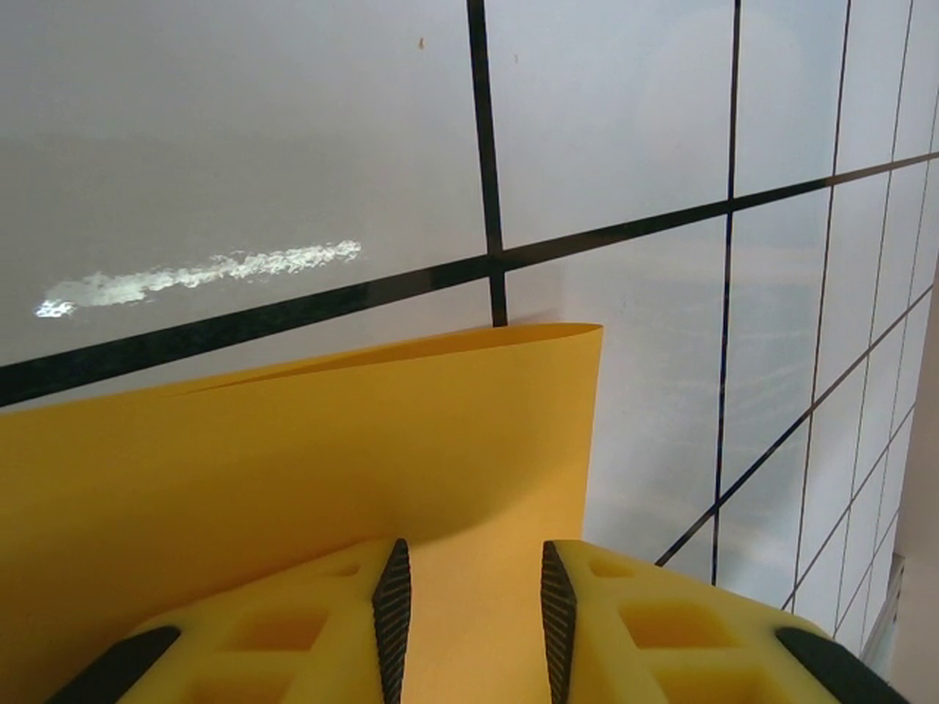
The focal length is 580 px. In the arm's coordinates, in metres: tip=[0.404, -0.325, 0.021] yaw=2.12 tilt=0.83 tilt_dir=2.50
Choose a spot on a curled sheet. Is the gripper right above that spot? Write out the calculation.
Curled sheet: at (151, 499)
Where the gripper would land: (449, 552)
Gap right in the picture ≈ -0.043 m
Gap up in the picture ≈ 0.023 m
Picture right, in the arm's axes = (cos(yaw), sin(yaw)) = (cos(2.12), sin(2.12)) = (-0.522, 0.853)
Picture up, in the arm's axes = (-sin(yaw), cos(yaw)) = (-0.853, -0.522)
Move = gap right · picture right + gap up · picture up = -0.043 · (-0.522, 0.853) + 0.023 · (-0.853, -0.522) = (0.003, -0.049) m
Goal = tip + move = (0.404, -0.325) + (0.003, -0.049) = (0.407, -0.374) m
Distance to move = √(0.003² + (-0.049)²) = 0.049 m
Lined up (within 0.02 m)? 0.049 ≥ 0.02, so no
